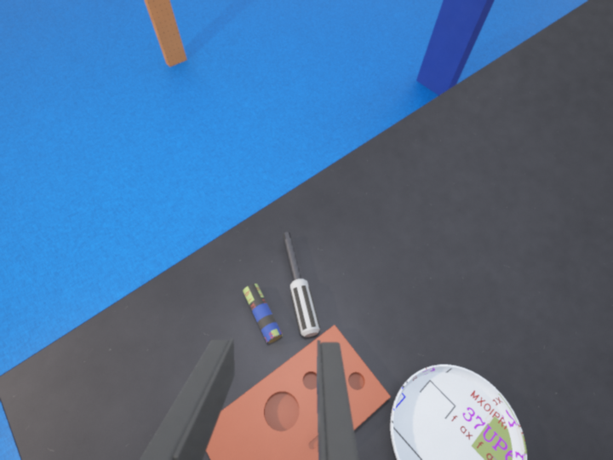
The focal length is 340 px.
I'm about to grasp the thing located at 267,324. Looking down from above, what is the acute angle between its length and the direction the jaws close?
60 degrees.

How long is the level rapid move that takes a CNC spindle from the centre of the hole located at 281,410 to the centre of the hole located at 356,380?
8 cm.

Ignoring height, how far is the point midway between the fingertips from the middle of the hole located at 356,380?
7 cm.

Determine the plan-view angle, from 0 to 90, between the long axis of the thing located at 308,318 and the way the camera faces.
16 degrees.

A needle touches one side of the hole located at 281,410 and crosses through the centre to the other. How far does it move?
3 cm.

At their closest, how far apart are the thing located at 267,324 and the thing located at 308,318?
2 cm.

